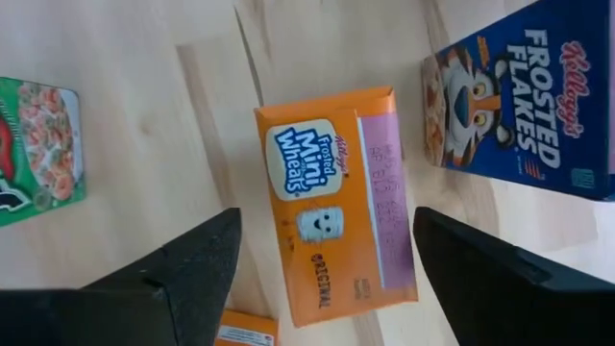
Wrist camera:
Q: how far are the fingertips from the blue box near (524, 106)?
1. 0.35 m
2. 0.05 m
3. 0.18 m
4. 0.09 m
4
